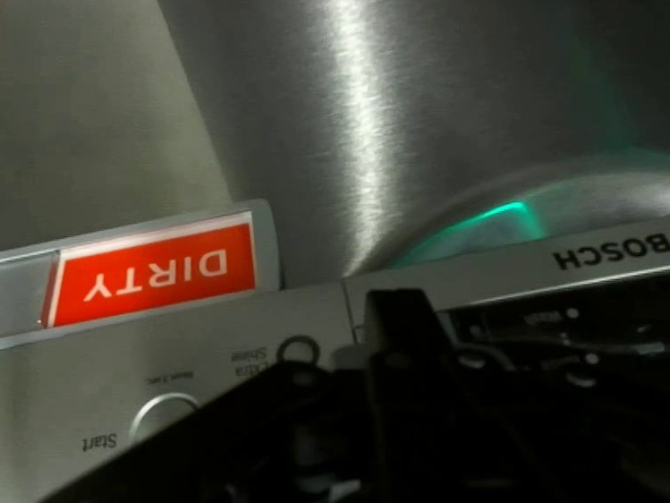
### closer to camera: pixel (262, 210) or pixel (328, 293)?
pixel (328, 293)

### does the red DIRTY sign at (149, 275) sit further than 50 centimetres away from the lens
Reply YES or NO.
NO

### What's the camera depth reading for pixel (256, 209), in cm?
approx. 25.5 centimetres

